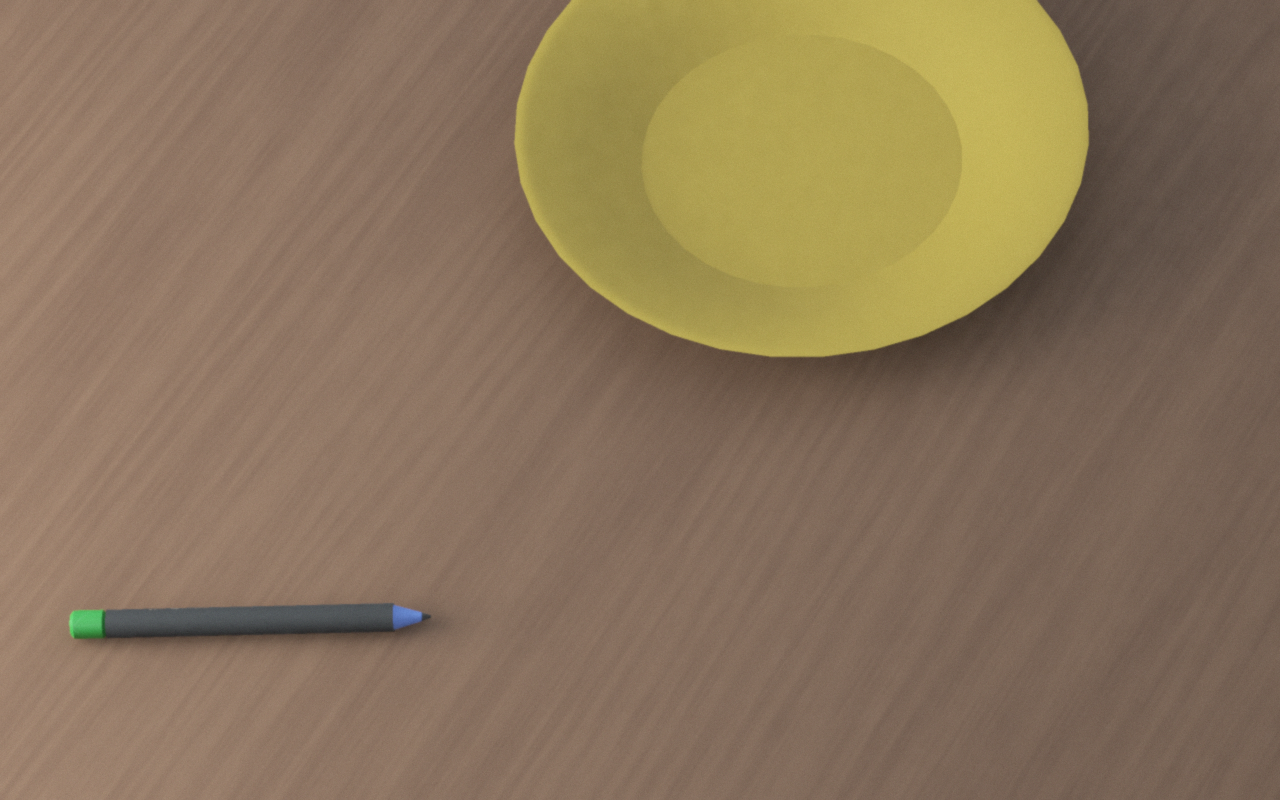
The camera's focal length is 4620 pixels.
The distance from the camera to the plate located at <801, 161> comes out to 139 centimeters.
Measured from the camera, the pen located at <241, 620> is 130 centimeters away.
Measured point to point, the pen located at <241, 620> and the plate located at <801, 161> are 23 centimeters apart.
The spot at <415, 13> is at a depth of 143 centimeters.
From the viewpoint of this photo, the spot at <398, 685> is 129 centimeters away.
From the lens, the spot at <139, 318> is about 137 centimeters away.
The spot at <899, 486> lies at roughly 132 centimeters from the camera.
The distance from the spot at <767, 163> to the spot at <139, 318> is 19 centimeters.
